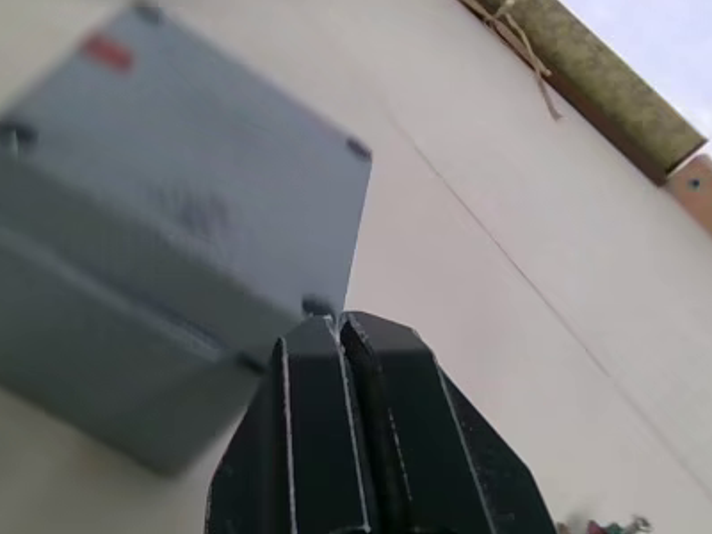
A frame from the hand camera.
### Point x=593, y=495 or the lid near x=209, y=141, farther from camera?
point x=593, y=495

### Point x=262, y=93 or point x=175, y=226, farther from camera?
point x=262, y=93

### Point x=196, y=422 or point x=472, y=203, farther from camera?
point x=472, y=203

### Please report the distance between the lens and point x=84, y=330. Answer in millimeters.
120 mm

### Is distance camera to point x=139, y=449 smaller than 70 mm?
nope

